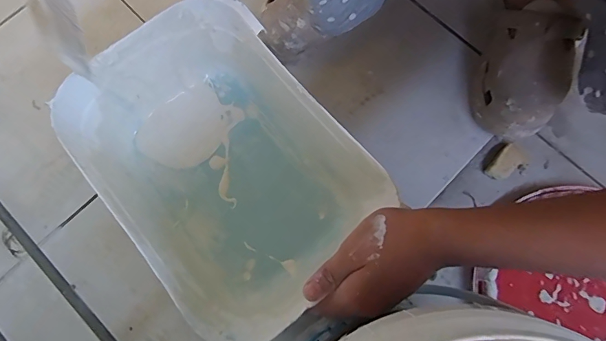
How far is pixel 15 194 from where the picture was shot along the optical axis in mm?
469

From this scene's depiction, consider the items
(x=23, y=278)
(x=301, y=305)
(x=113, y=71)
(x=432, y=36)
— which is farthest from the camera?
(x=432, y=36)

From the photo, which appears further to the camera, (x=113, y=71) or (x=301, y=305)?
(x=113, y=71)

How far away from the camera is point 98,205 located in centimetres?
48.0

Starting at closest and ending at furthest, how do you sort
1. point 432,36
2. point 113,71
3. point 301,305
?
point 301,305 < point 113,71 < point 432,36

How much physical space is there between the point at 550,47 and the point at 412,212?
1.091 ft

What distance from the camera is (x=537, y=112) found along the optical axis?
1.625 feet

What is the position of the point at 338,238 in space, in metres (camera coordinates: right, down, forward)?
(0.040, 0.080, 0.476)

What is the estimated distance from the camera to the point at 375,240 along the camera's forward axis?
0.314m

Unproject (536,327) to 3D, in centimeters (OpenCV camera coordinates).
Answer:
(13.4, 9.0, 24.7)

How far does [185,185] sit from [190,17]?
0.203 metres

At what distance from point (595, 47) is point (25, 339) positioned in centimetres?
70.8

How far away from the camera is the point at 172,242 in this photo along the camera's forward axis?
18.18 inches

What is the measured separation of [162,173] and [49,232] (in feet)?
0.524

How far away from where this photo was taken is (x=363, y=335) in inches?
10.45

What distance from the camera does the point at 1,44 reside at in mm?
518

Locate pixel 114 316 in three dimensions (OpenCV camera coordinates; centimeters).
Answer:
(-22.5, 17.3, 45.3)

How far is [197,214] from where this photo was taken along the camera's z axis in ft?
1.574

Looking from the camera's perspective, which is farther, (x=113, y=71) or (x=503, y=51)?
(x=503, y=51)

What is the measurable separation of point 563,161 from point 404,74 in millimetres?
256

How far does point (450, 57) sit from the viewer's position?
554 millimetres

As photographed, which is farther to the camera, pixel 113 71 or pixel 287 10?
pixel 287 10

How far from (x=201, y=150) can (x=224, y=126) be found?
0.146 ft
